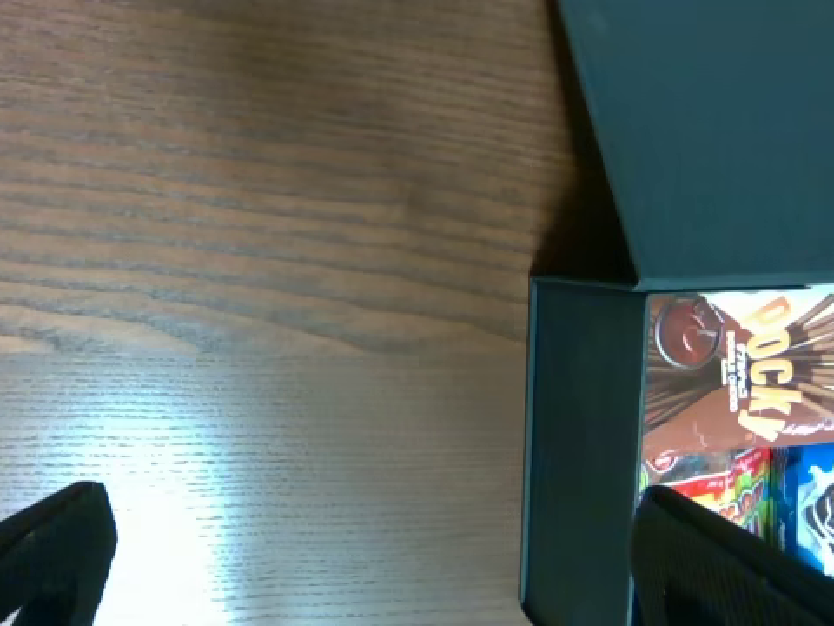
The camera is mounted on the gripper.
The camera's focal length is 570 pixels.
<question>Between saying the blue cookie packet at <820, 472> is on the photo's right and saying it is on the photo's left, which is the mistake, the first or the second?</question>
<answer>The second</answer>
<question>If you cut the picture in two and binned the half with the blue cookie packet at <820, 472>, which half, right or left, did you bin?</question>
<answer>Right</answer>
